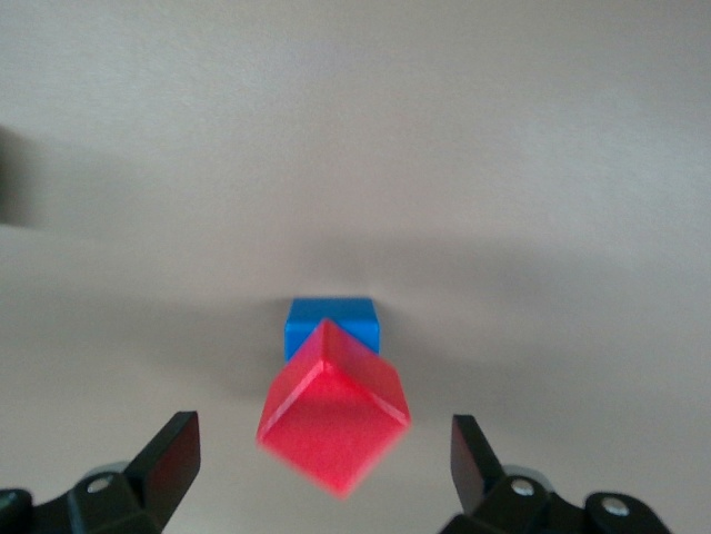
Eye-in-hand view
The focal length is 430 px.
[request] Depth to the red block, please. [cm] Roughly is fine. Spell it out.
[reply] Eighteen centimetres.
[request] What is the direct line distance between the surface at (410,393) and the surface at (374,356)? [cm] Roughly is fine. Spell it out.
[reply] Eight centimetres.
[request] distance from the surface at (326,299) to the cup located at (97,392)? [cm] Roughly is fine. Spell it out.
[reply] No cup in this image.
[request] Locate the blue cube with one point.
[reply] (331,307)
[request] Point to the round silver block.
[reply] Not in this picture.
